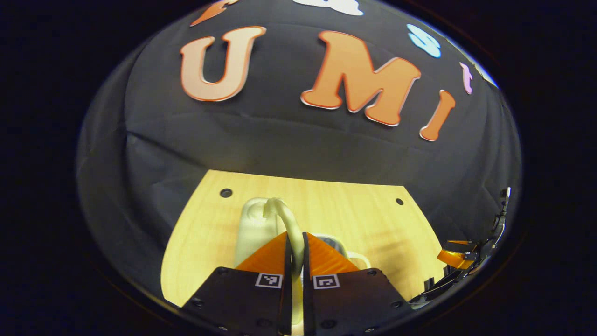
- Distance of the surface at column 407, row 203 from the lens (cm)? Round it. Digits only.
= 44
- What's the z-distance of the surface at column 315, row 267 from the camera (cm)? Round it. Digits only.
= 8
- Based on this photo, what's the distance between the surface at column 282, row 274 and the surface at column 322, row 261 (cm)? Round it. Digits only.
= 3
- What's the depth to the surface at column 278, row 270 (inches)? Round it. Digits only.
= 3
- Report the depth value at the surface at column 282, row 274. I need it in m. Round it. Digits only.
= 0.07
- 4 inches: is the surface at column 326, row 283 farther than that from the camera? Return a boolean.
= false
